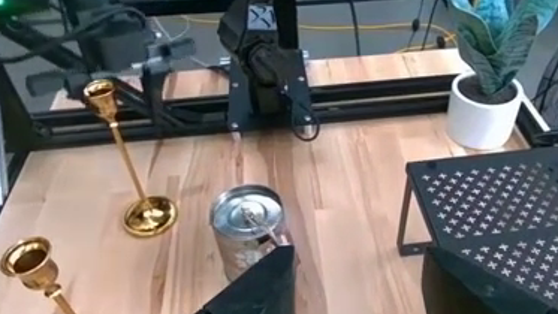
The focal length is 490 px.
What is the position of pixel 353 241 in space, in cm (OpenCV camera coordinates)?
(9.0, 10.1, 57.1)

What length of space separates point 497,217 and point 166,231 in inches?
15.36

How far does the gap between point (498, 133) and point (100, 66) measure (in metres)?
0.512

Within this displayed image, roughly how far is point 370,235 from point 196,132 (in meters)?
0.317

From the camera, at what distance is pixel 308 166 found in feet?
2.219

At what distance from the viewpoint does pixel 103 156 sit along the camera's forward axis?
732 millimetres

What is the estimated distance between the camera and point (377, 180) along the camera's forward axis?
0.644 meters

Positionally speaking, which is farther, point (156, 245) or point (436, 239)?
point (156, 245)

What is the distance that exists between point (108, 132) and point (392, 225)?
1.461 ft

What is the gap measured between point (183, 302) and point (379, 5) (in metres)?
2.726

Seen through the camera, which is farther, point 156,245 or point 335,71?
point 335,71

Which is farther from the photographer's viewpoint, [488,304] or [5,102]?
[5,102]

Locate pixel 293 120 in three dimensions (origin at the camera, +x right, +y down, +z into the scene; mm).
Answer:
(24, -53, 721)

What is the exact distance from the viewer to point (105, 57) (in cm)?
51.2

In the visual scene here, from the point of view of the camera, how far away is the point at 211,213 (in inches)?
19.94

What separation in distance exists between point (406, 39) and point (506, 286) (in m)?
2.682

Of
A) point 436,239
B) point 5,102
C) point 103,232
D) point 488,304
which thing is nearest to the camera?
point 488,304

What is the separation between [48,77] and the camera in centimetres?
51.5

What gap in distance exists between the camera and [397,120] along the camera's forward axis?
737 mm

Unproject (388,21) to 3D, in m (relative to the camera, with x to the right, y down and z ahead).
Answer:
(0.627, -0.770, 2.757)

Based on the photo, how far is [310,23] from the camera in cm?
279.1

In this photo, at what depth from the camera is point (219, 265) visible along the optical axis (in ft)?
1.849

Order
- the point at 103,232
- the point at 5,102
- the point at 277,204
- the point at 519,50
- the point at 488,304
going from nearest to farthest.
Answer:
the point at 488,304, the point at 277,204, the point at 519,50, the point at 103,232, the point at 5,102
